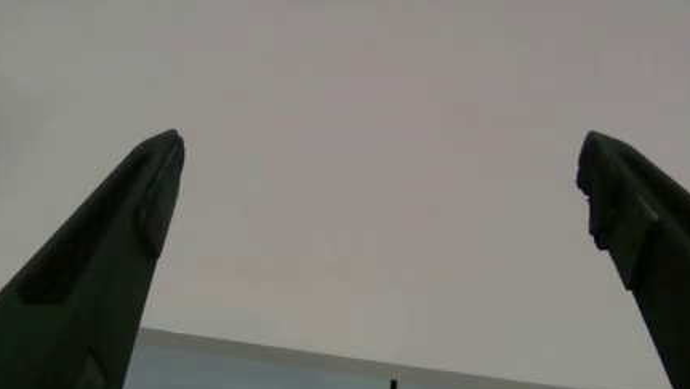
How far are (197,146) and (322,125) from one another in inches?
3.72

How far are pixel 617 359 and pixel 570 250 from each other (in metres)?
0.07

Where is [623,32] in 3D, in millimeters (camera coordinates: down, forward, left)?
(-153, 481, -263)

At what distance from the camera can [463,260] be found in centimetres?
31.9

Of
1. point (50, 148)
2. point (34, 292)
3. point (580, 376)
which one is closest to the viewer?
point (34, 292)

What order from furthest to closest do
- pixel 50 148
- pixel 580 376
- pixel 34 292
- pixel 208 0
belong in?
pixel 208 0 > pixel 50 148 > pixel 580 376 > pixel 34 292

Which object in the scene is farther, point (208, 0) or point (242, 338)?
point (208, 0)

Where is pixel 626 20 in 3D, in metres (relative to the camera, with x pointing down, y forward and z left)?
(-0.171, 0.498, -0.276)

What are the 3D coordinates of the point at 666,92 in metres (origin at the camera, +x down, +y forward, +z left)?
(-0.084, 0.420, -0.263)

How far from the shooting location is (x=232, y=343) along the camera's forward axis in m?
0.30

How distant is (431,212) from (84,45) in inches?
14.69

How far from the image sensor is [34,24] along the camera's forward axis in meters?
0.53

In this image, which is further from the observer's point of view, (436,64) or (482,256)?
(436,64)

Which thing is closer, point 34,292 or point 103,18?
point 34,292

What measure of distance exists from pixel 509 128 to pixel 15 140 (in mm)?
380

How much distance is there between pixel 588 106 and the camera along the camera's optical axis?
0.41 metres

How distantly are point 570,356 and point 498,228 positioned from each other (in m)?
0.09

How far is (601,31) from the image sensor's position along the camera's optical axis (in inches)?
19.02

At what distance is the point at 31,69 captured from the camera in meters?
0.47

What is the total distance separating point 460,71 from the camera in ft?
1.45

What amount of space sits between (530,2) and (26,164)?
1.574 feet

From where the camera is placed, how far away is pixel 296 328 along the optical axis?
0.975 feet

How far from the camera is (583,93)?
41.9 centimetres
